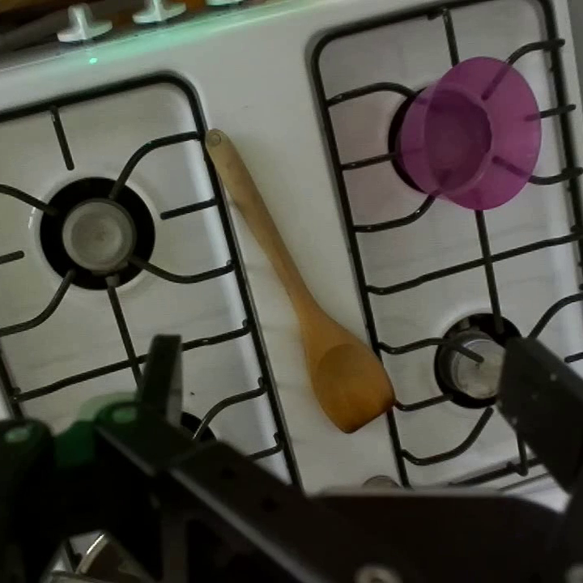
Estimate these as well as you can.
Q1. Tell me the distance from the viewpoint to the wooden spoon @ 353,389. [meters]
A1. Around 0.557 m.

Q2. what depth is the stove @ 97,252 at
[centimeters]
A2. Around 52.4 cm.

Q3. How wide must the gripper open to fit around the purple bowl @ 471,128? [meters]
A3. Around 0.121 m.

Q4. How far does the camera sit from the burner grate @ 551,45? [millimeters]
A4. Around 538 mm.

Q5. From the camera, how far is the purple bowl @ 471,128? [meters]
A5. Around 0.532 m.

